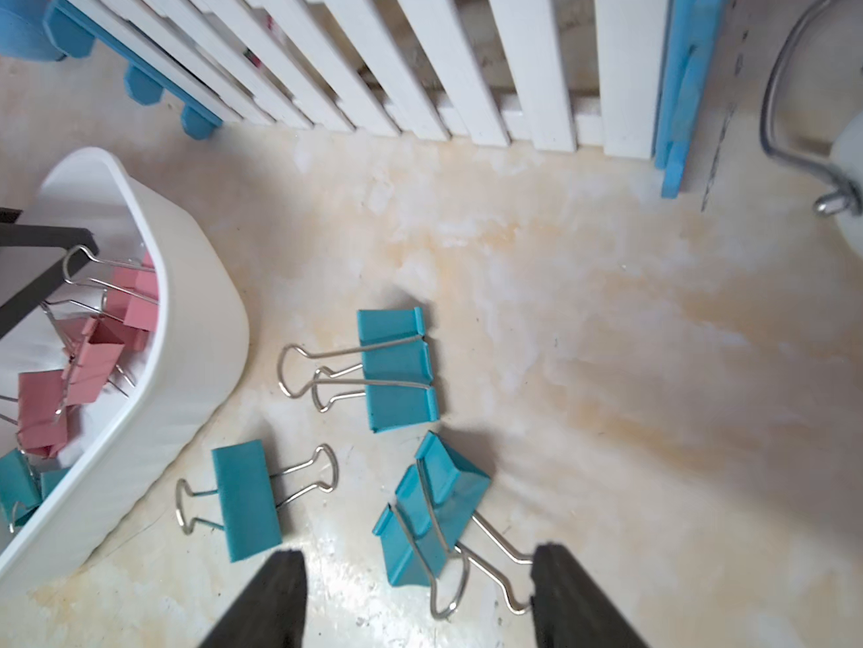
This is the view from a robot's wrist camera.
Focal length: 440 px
Seen from the wrist camera, the pink clip @ (97, 349) is offset from the fingertips by 0.19 meters to the left.
Moving straight along its axis, the tool tip reaches the level of the teal clip @ (397, 393) after 0.10 meters.
